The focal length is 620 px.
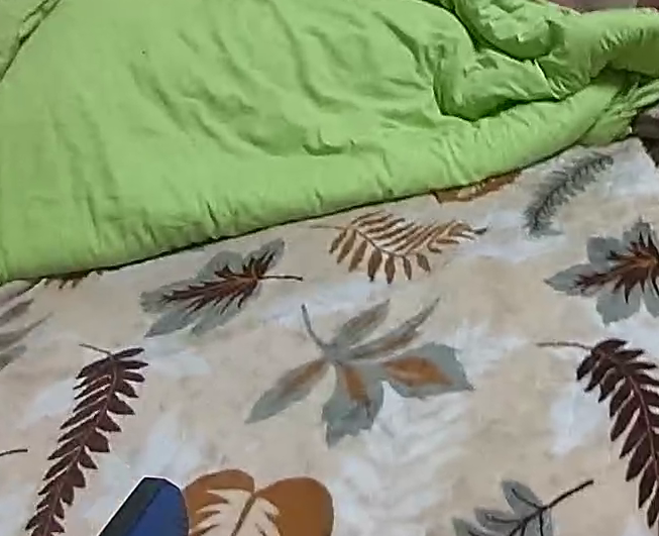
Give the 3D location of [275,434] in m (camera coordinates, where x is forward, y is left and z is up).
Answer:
(0.392, 0.037, -0.107)

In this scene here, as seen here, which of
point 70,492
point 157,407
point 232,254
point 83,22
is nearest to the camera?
point 70,492

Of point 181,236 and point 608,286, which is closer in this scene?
point 608,286

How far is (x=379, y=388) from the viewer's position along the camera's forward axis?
0.418m

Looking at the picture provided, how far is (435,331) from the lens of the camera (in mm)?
459

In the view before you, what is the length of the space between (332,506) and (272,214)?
39.0cm

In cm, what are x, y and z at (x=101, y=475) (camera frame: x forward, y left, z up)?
(37.6, 15.5, -13.3)

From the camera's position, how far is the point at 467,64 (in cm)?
78.3

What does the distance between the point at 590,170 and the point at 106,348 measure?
0.565 metres

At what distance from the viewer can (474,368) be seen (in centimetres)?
41.5

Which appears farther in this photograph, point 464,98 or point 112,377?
point 464,98

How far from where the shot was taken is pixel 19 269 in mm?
615

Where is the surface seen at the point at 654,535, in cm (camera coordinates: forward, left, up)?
(26.8, -16.5, -13.9)

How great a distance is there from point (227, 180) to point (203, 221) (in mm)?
57

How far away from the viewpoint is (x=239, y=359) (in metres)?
0.469

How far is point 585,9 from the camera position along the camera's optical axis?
985 millimetres

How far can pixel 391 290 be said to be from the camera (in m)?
0.526

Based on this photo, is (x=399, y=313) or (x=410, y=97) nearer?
(x=399, y=313)

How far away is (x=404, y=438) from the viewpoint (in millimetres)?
369

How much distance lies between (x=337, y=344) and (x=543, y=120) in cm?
43.9

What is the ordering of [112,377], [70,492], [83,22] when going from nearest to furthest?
[70,492]
[112,377]
[83,22]

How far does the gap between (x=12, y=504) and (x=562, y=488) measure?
1.139 feet

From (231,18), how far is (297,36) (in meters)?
0.095
